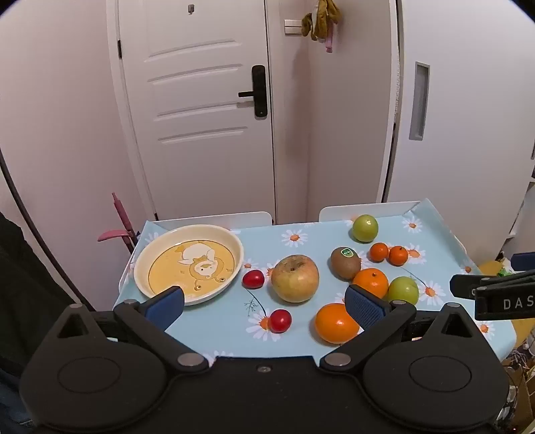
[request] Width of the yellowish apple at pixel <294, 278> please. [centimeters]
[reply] ~7.1 centimeters
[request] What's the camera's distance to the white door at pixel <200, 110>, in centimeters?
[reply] ~114.8 centimeters
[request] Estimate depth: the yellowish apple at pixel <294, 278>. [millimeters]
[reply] ~341 millimeters
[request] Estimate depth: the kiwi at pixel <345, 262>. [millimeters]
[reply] ~394 millimeters
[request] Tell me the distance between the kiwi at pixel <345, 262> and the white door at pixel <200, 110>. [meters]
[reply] ~1.112 meters
